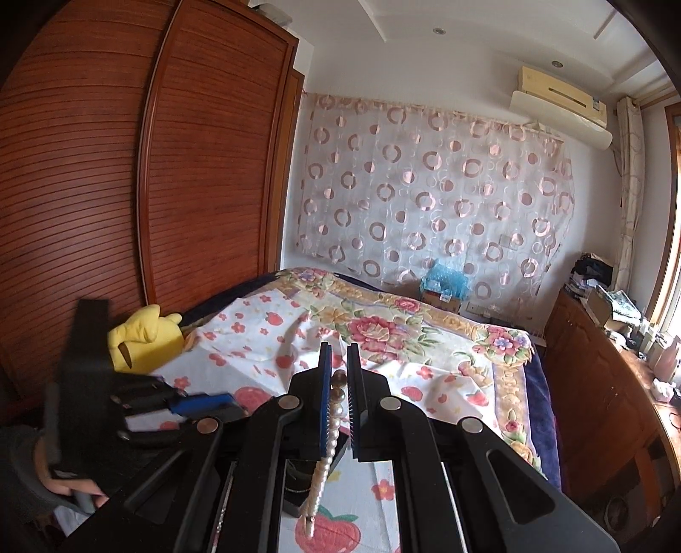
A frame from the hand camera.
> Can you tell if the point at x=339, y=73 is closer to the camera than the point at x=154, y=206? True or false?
false
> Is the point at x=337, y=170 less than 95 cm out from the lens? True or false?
false
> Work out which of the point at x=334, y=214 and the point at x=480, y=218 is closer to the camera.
the point at x=480, y=218
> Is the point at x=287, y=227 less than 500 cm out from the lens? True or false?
true
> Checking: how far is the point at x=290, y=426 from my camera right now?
7 cm
